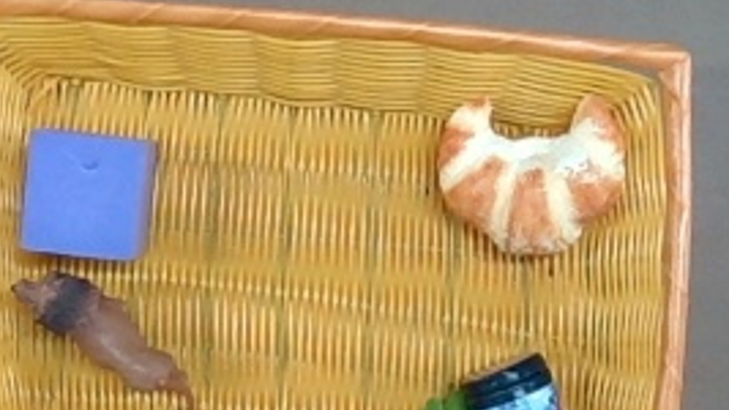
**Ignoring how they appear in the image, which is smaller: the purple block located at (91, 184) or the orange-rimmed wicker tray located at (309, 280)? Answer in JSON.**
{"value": "purple block"}

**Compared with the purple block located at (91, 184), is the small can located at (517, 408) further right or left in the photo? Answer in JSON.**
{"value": "right"}

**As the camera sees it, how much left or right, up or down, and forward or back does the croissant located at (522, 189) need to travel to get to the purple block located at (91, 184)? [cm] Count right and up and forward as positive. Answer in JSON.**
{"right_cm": -22.3, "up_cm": 0.1, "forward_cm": -1.2}

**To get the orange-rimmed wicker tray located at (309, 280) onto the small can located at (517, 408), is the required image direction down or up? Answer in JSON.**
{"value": "down"}

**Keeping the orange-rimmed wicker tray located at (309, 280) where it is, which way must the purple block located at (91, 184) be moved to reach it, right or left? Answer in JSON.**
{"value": "right"}

